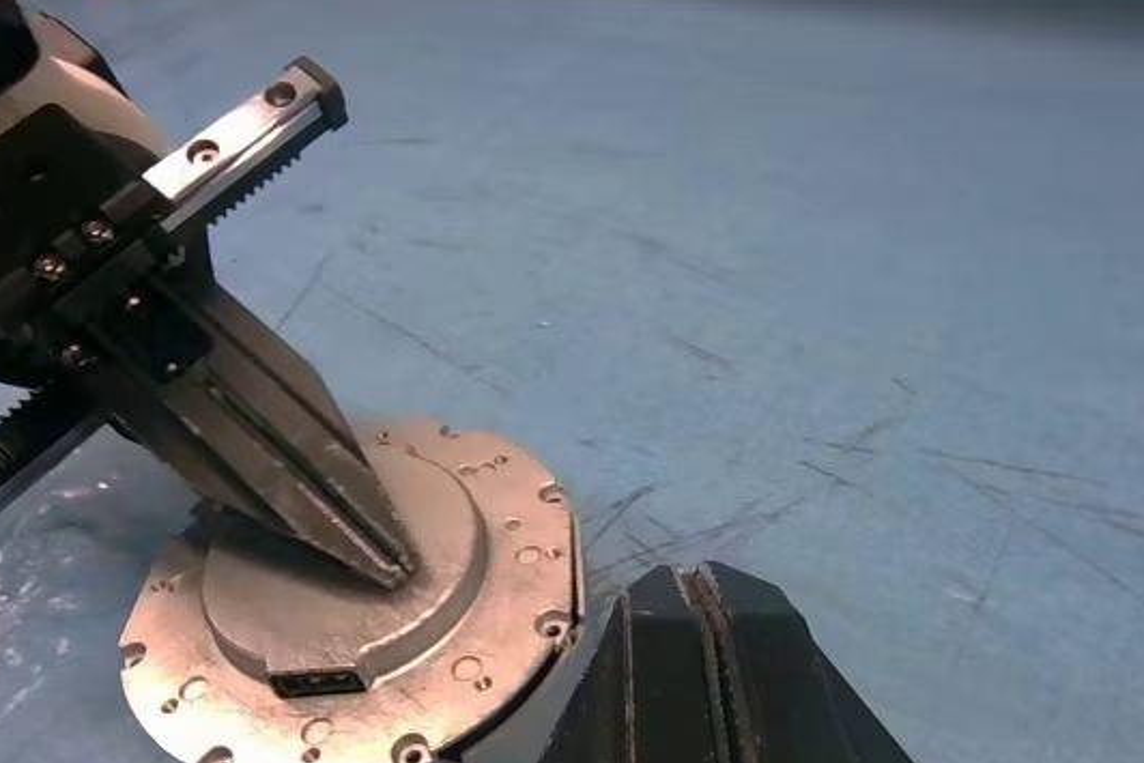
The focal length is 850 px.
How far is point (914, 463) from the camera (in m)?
0.239
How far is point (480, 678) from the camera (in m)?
0.155
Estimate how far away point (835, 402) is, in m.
0.258
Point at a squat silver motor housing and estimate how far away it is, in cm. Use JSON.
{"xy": [366, 718], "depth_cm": 15.3}
